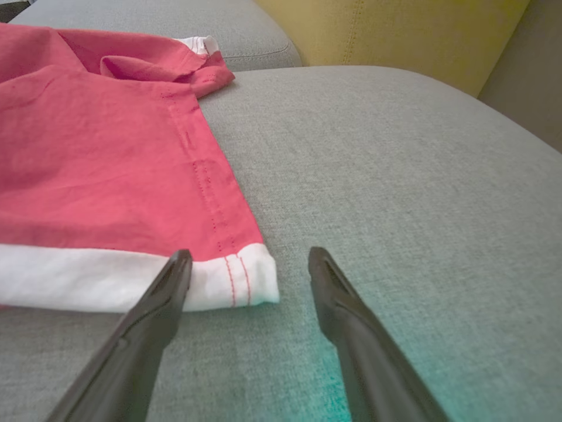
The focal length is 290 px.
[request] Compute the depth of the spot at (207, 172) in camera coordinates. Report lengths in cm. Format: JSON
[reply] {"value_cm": 14.3}
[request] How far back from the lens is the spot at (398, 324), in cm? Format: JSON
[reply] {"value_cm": 11.0}
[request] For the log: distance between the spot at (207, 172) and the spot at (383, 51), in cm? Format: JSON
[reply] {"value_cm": 42.1}
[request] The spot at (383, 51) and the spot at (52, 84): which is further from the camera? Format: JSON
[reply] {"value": "spot at (383, 51)"}
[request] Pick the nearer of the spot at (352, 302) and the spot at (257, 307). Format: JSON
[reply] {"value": "spot at (352, 302)"}
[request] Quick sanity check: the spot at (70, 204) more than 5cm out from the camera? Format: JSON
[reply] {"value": true}
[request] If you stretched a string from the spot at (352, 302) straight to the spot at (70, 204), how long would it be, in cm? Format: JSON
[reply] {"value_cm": 12.2}
